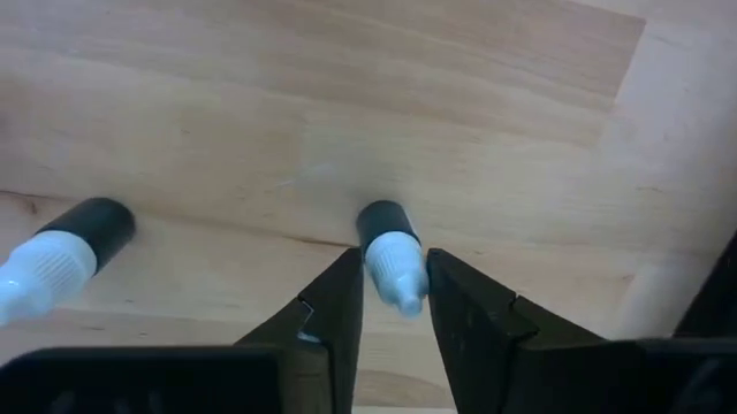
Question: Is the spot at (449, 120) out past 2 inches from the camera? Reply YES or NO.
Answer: YES.

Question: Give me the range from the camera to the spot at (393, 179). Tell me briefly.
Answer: It's 5.2 inches away.

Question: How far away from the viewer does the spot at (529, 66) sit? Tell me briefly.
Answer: Approximately 4.8 inches.

